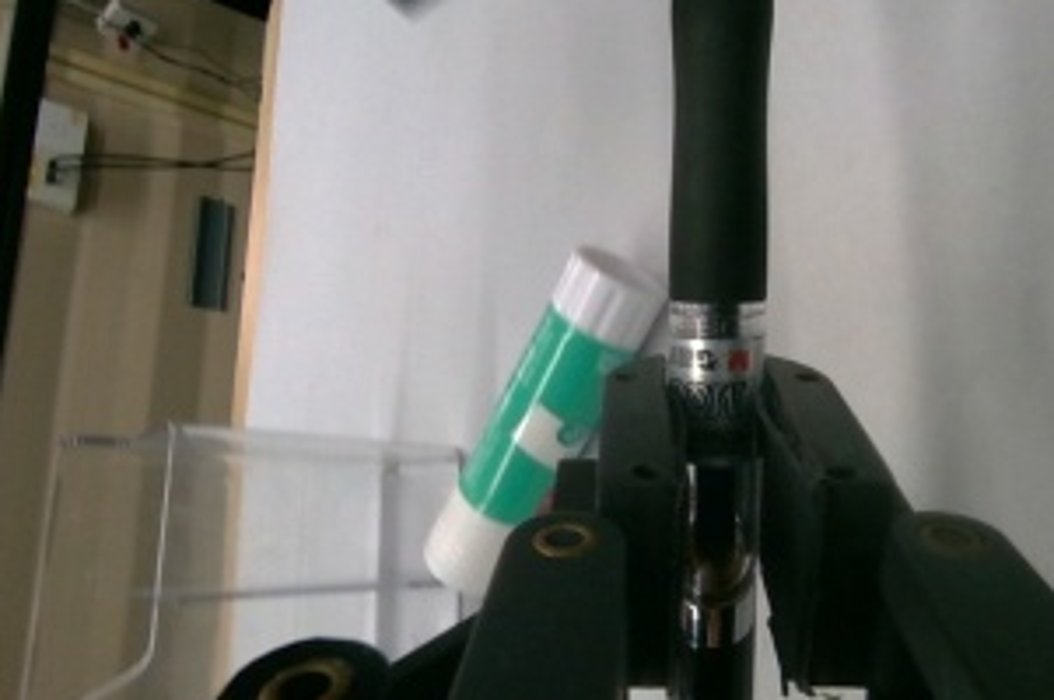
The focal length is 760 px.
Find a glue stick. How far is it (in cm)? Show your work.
Pixel: (600, 313)
Edge pixels: (499, 404), (583, 447)
Apparent size = sqrt((583 - 499)**2 + (447 - 404)**2) = 94 px
Real size ~ 2.4 cm
Distance from the camera = focal length * real size / apparent size = 760 * 2.4 / 94 = 19.4 cm
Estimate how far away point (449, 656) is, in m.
0.067
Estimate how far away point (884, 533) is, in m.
0.074
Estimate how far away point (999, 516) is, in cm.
12.9
